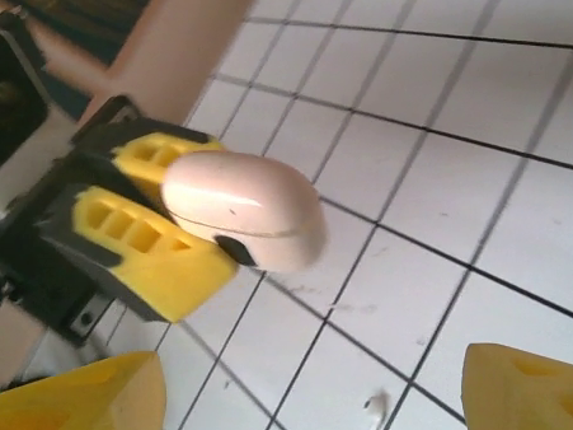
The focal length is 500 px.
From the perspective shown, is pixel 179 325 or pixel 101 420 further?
pixel 179 325

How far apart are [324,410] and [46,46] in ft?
1.94

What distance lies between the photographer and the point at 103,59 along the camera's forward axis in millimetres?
729

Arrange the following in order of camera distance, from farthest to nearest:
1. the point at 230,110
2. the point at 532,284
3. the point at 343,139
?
the point at 230,110, the point at 343,139, the point at 532,284

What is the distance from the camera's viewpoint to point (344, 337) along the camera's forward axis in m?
0.44

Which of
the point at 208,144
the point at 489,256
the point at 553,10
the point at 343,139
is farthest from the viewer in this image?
the point at 343,139

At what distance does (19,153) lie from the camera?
0.19 meters

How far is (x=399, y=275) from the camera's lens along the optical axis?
1.409 ft

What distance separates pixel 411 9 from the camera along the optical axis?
533mm

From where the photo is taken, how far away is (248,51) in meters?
0.72

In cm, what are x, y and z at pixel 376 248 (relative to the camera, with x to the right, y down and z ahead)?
(8.2, 3.0, 45.5)

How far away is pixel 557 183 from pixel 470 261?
3.41 inches

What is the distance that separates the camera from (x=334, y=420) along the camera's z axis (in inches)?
16.61

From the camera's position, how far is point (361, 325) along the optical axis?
0.44 meters

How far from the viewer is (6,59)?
0.556 ft

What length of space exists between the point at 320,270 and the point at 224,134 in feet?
0.91

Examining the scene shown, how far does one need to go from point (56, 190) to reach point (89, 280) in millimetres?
40

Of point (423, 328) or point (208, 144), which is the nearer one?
point (208, 144)

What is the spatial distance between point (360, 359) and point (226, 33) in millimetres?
559

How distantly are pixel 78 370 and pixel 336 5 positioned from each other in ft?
2.03

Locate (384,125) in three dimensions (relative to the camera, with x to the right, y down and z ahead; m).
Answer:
(0.099, -0.090, 0.500)

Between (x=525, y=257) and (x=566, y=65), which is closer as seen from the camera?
(x=525, y=257)

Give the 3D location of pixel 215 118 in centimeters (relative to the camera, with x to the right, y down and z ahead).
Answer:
(-10.1, -13.6, 70.9)
